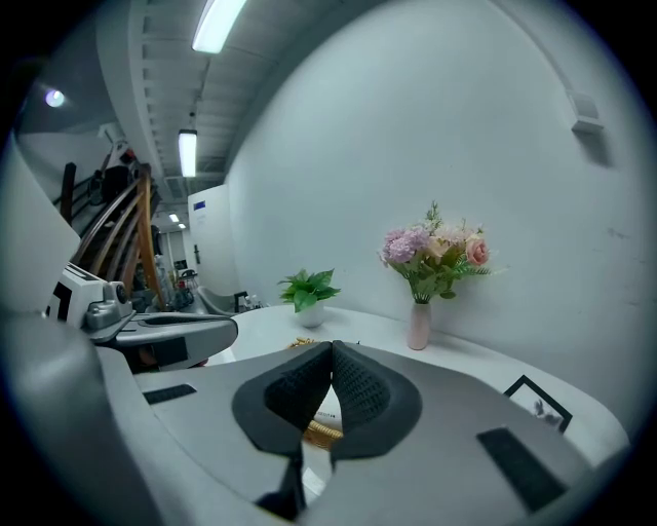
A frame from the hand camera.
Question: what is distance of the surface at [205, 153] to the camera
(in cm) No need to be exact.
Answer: Roughly 192 centimeters.

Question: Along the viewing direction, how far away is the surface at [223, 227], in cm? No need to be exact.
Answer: Roughly 237 centimeters.

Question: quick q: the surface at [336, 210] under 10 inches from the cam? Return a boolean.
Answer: False

